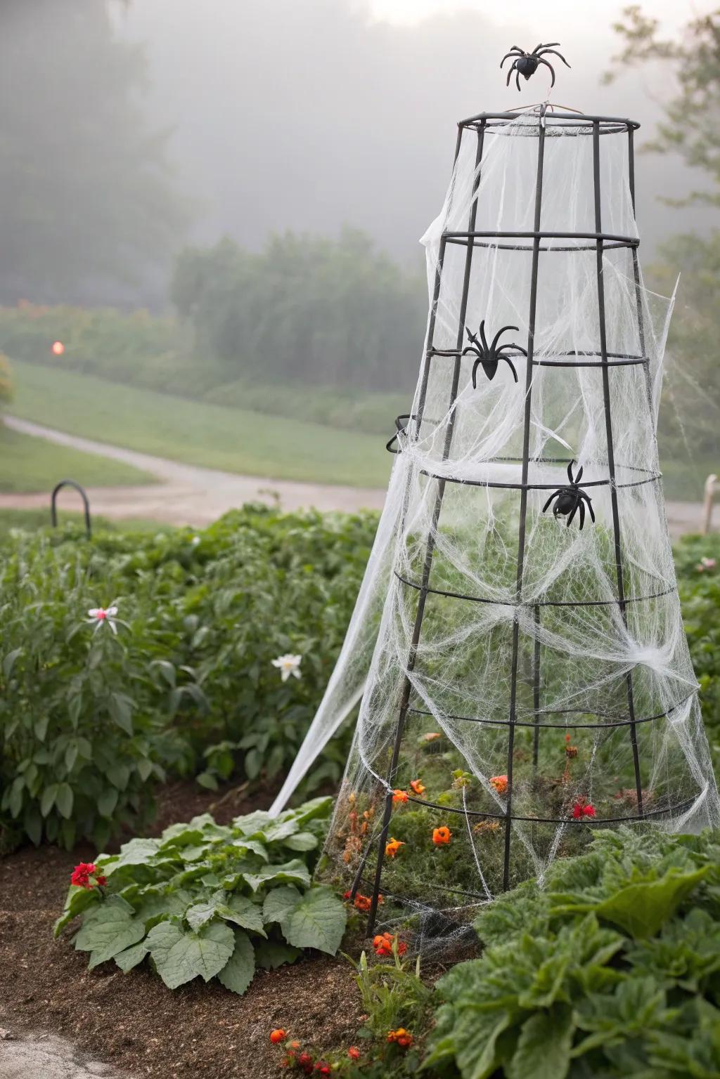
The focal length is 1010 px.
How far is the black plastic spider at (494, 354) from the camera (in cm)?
198.8
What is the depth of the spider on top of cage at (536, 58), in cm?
199.1
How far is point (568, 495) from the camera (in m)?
1.939
